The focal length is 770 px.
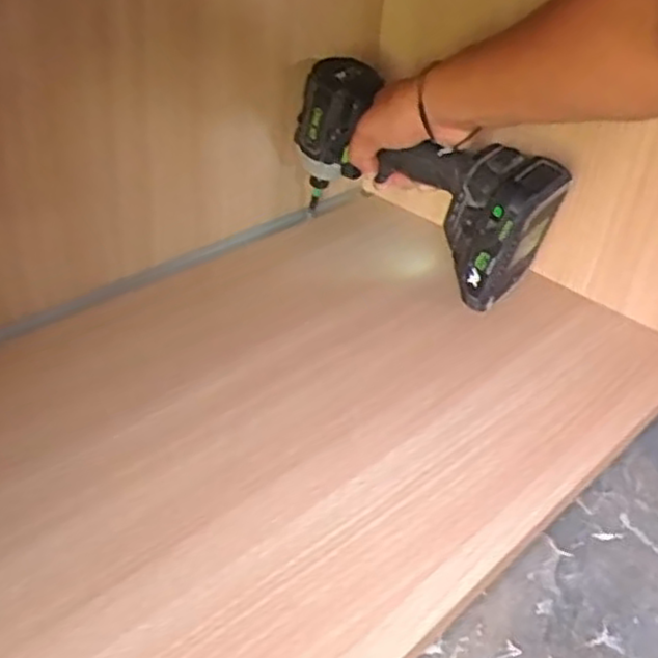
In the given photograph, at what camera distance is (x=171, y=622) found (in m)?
0.394

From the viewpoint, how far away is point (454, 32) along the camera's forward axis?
648 mm

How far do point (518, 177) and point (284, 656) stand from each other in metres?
0.371

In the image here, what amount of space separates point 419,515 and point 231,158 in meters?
0.354

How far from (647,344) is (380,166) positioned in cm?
26.1

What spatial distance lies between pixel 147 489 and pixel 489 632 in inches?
8.47

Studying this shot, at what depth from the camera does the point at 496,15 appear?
62.9 centimetres

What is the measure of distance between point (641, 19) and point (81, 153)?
0.371 metres

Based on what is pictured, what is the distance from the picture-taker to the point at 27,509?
17.39 inches

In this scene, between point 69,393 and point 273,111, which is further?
point 273,111

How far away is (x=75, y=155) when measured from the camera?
1.775ft

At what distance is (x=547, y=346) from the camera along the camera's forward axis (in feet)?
2.002

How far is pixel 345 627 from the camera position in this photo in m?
0.398

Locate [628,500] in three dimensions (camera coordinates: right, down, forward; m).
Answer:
(0.207, 0.119, 0.536)

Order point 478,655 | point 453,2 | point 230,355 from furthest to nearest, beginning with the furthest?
1. point 453,2
2. point 230,355
3. point 478,655

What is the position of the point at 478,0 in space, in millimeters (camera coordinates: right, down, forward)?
(124, -272, 631)

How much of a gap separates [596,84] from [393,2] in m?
0.312

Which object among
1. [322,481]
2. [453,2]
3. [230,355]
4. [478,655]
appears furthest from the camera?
[453,2]

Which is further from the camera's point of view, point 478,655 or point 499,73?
point 499,73

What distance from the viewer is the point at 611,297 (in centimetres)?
64.8

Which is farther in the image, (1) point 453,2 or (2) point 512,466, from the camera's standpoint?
(1) point 453,2

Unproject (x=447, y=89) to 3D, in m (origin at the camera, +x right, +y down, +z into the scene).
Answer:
(0.081, -0.164, 0.522)

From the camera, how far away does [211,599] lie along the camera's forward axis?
406 millimetres
